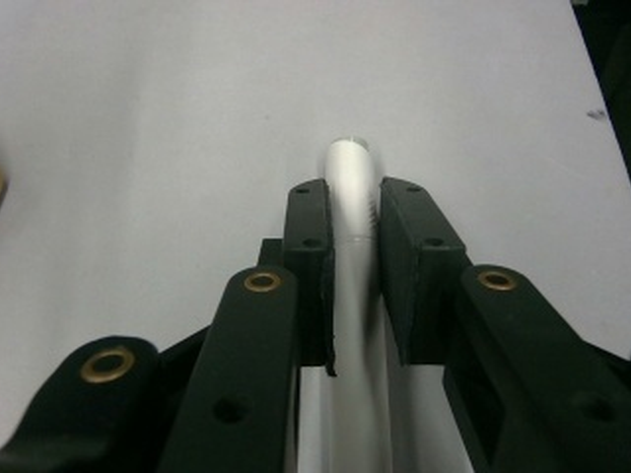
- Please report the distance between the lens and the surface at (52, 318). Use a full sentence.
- Seen from the camera, the surface at (52, 318) lies at a depth of 0.109 m.
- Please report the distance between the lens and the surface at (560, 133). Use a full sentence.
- Seen from the camera, the surface at (560, 133) lies at a depth of 0.117 m.
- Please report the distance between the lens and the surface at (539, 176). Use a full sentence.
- Seen from the camera, the surface at (539, 176) lies at a depth of 0.113 m.
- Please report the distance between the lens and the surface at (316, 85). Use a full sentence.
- Seen from the camera, the surface at (316, 85) lies at a depth of 0.130 m.
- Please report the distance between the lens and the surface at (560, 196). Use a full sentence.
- Seen from the camera, the surface at (560, 196) lies at a depth of 0.111 m.
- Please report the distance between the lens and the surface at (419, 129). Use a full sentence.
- Seen from the camera, the surface at (419, 129) lies at a depth of 0.122 m.
